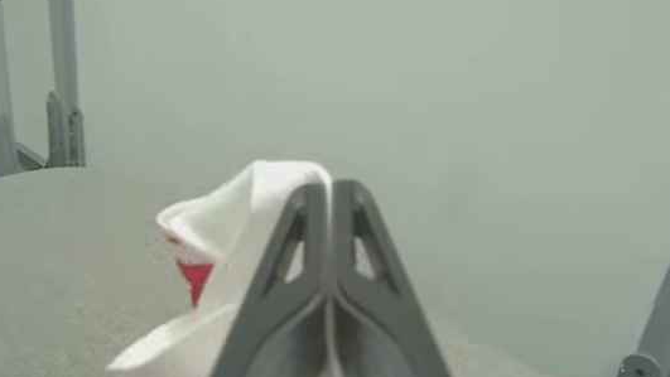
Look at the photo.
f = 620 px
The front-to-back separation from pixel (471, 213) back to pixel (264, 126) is 13 cm.
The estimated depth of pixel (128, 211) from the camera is 52 cm.
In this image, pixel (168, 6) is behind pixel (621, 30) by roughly 31 cm.
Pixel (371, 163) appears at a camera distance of 74 cm.
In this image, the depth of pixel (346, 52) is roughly 72 cm.
